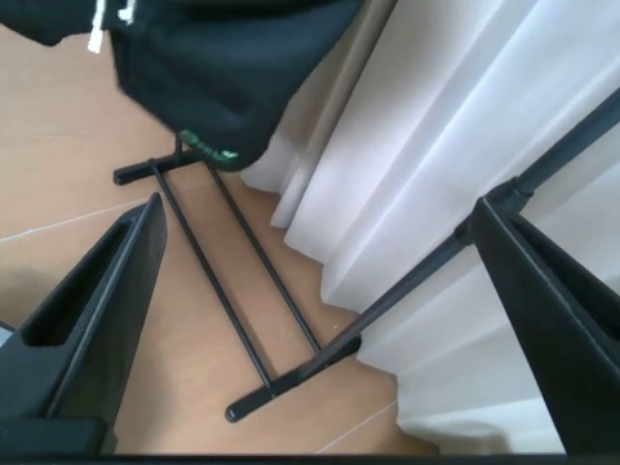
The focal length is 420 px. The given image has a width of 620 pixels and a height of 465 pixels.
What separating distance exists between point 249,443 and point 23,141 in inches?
39.66

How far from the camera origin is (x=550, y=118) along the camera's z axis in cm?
55.3

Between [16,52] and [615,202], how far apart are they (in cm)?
158.9

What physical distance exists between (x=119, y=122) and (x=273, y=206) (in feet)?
1.769

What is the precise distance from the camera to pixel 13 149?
1098 mm

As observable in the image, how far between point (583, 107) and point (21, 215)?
1.181m

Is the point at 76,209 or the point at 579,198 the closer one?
the point at 579,198

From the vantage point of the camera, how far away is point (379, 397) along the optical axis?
1.072m

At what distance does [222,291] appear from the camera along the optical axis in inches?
42.80

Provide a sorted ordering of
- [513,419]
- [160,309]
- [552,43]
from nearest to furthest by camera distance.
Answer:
[552,43] → [513,419] → [160,309]

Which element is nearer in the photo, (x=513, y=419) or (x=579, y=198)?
(x=579, y=198)

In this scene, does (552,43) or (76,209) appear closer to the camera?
(552,43)

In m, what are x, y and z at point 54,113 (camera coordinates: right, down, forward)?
(-0.758, -0.355, 1.196)

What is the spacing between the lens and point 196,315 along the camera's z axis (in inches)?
41.07

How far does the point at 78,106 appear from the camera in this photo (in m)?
1.233

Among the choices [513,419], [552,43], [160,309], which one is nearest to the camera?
[552,43]

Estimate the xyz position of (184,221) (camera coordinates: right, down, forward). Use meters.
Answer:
(-0.352, -0.030, 1.152)

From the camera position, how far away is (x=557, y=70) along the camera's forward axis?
0.530m

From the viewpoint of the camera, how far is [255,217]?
1.228 metres

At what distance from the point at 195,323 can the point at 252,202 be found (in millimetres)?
403

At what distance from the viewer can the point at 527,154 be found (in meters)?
0.597

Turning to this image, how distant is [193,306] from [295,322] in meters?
0.269

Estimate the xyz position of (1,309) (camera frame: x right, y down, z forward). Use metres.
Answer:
(-0.700, 0.175, 0.905)
